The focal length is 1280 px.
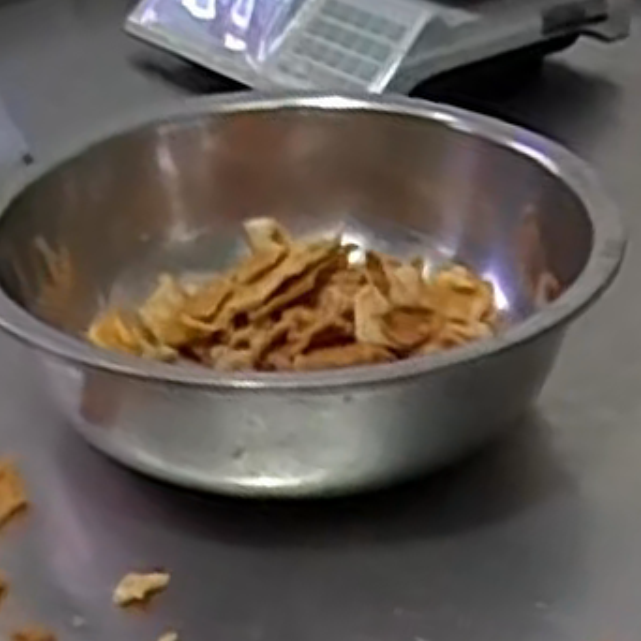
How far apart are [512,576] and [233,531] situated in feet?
0.46

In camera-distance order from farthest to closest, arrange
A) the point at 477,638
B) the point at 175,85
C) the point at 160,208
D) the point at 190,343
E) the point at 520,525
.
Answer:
1. the point at 175,85
2. the point at 160,208
3. the point at 190,343
4. the point at 520,525
5. the point at 477,638

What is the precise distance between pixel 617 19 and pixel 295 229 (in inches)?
16.25

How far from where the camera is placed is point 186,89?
1.12 m

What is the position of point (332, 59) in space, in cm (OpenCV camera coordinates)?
(1.0, -20.3, 100.5)

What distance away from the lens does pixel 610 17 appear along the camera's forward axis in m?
1.06

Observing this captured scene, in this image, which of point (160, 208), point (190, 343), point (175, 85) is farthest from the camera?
point (175, 85)

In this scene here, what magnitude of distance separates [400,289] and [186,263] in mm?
197

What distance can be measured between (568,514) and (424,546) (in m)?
0.07

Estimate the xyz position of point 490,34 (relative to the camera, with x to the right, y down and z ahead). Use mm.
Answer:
(133, -224, 998)

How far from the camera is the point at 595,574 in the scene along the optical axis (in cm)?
59.5

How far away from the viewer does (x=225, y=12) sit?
1.06 meters

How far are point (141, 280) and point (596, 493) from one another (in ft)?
1.06

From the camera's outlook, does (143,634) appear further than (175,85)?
No

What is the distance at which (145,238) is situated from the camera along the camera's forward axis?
801mm

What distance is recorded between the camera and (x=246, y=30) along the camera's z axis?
1036mm

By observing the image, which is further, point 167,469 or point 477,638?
point 167,469

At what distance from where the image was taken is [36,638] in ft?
1.90

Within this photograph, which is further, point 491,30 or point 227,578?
point 491,30

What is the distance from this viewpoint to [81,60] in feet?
3.94

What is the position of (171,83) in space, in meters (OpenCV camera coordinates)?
(-0.129, -0.207, 1.143)

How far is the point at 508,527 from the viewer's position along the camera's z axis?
622 millimetres

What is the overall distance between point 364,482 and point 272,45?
1.657 ft
